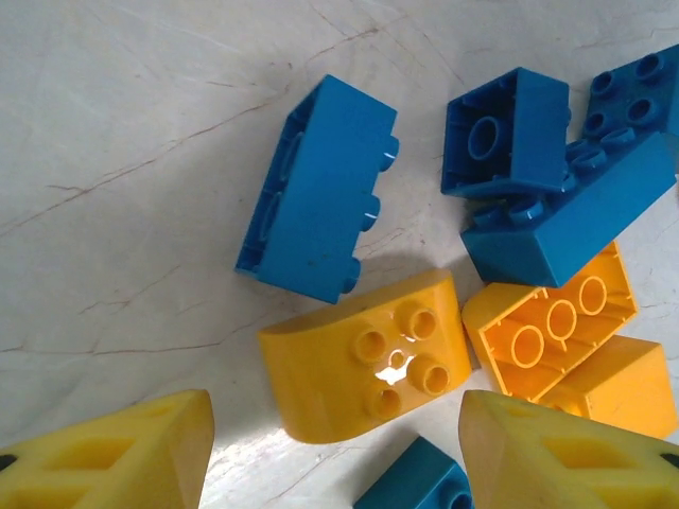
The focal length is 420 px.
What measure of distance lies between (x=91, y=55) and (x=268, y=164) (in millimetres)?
50

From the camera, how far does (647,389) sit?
13.4cm

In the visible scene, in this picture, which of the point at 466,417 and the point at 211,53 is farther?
the point at 211,53

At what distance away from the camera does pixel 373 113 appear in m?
0.10

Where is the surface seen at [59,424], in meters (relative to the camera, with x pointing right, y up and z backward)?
(-0.066, -0.041, -0.100)

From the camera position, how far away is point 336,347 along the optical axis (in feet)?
0.35

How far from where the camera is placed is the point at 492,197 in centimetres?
13.7

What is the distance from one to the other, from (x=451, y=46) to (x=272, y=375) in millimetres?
122

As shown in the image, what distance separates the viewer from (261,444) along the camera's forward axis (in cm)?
11.9

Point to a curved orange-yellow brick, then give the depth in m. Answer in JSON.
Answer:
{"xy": [366, 355], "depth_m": 0.107}

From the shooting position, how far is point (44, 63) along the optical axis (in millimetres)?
97

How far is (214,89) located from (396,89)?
0.06 meters

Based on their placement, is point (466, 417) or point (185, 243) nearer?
point (466, 417)

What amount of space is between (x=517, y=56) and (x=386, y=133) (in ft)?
0.29

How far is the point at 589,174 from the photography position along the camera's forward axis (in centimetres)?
12.8

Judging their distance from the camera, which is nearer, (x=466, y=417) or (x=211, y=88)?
(x=466, y=417)

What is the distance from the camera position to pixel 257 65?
116mm

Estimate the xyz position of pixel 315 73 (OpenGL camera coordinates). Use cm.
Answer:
(-0.5, 5.4, -12.3)
